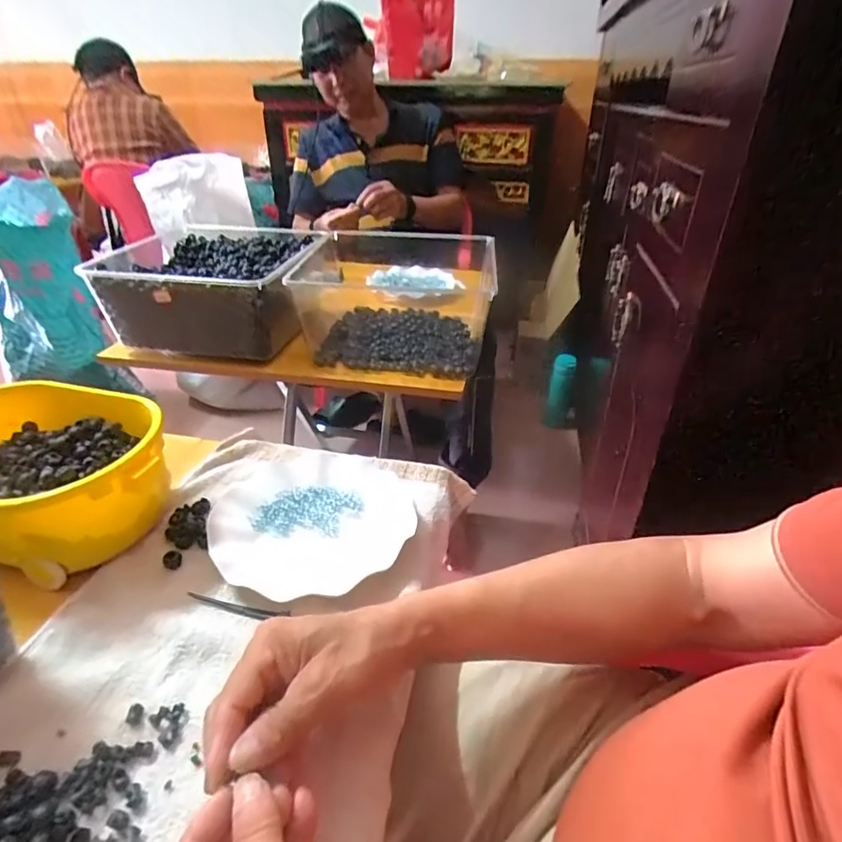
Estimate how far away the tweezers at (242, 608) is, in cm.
42.6
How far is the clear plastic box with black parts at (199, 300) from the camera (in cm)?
89.2
